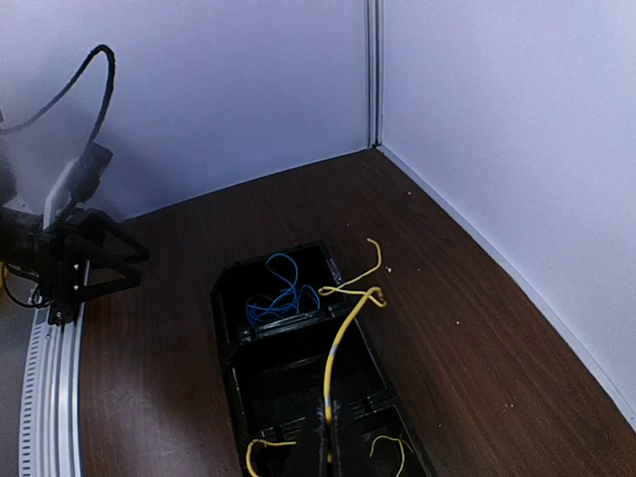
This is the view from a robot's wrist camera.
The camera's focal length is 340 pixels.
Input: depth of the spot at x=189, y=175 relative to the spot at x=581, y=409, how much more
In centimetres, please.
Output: About 41.6 cm.
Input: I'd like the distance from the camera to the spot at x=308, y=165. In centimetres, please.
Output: About 77.6 cm.
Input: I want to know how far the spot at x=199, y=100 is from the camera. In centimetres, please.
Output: About 63.7 cm.
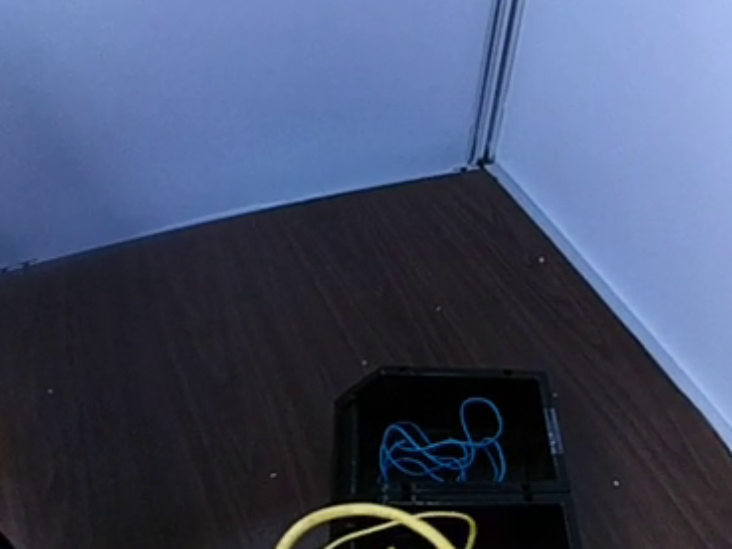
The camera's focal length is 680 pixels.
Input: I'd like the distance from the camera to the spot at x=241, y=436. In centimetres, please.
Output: About 58.8 cm.
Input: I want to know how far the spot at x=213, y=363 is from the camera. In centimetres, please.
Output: About 65.1 cm.
